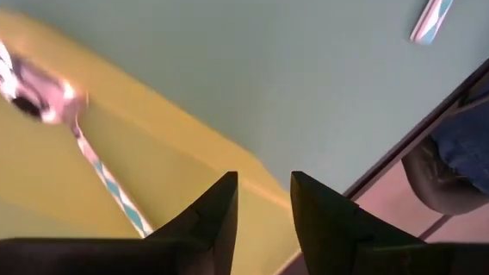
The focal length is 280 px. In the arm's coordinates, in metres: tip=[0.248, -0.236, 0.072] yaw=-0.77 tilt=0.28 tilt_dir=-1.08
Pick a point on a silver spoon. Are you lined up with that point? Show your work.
Silver spoon: pixel (40, 93)
Where the gripper would land: (216, 105)
Error right in the image ≈ -0.093 m
Error up in the image ≈ 0.025 m
Image right, in the arm's axes = (cos(yaw), sin(yaw)) = (cos(-0.77), sin(-0.77)) = (0.718, -0.696)
Image up, in the arm's axes = (-sin(yaw), cos(yaw)) = (0.696, 0.718)
Move = error right * image right + error up * image up = -0.093 * (0.718, -0.696) + 0.025 * (0.696, 0.718) = (-0.049, 0.083) m
New position = tip + move = (0.248, -0.236) + (-0.049, 0.083) = (0.199, -0.153) m
Distance to move = sqrt((-0.049)^2 + 0.083^2) = 0.096 m
Lined up (within 0.02 m)? 0.096 >= 0.02, so no
